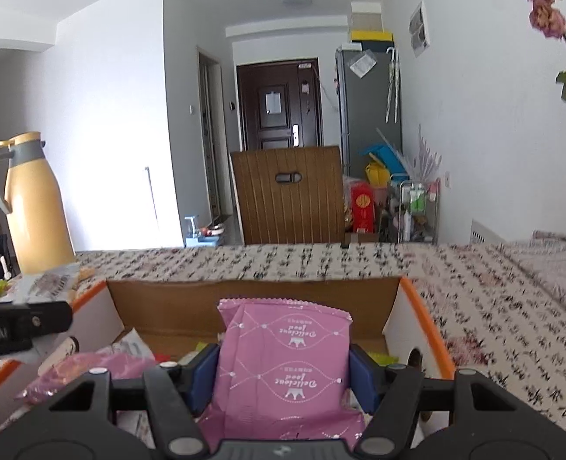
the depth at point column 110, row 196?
2.79m
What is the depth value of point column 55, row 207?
0.57m
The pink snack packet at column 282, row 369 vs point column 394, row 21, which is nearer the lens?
the pink snack packet at column 282, row 369
